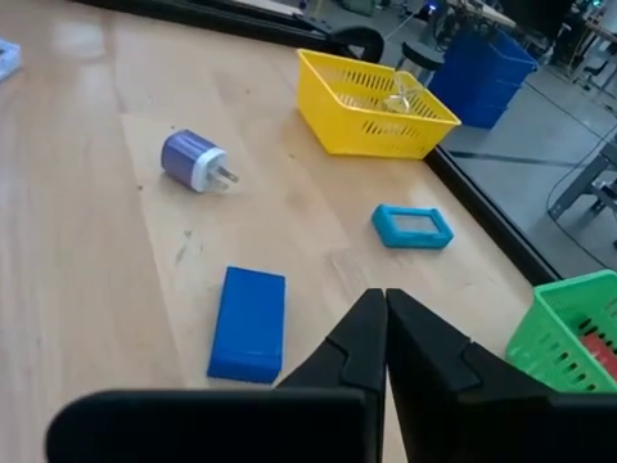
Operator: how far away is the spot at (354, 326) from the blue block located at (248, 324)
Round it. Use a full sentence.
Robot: The direct distance between the blue block located at (248, 324) and the spot at (354, 326) works out to 0.15 m.
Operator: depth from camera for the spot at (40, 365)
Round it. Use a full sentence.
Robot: In this image, the depth of the spot at (40, 365) is roughly 0.19 m.
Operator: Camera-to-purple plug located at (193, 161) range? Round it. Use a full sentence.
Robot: The purple plug located at (193, 161) sits 0.29 m from the camera.
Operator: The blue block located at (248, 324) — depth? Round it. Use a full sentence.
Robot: The camera sees the blue block located at (248, 324) at a depth of 0.22 m.
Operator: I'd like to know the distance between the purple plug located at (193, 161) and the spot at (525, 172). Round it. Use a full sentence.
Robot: A straight line from the purple plug located at (193, 161) to the spot at (525, 172) would be 2.83 m long.
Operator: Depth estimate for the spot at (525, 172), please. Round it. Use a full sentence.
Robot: Along the camera's viewing axis, the spot at (525, 172) is 2.65 m out.
